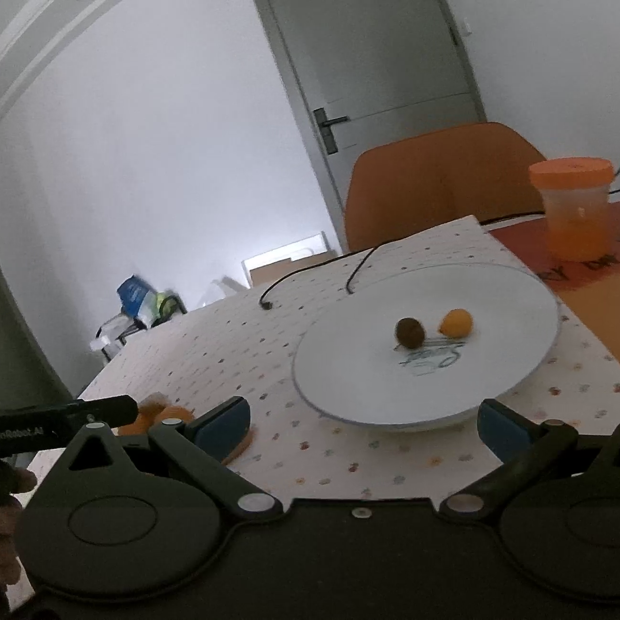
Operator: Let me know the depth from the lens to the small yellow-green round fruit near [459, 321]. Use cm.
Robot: 27.9 cm
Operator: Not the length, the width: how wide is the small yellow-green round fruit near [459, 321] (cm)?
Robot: 2.5 cm
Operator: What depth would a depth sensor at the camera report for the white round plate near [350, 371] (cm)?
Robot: 28.5 cm
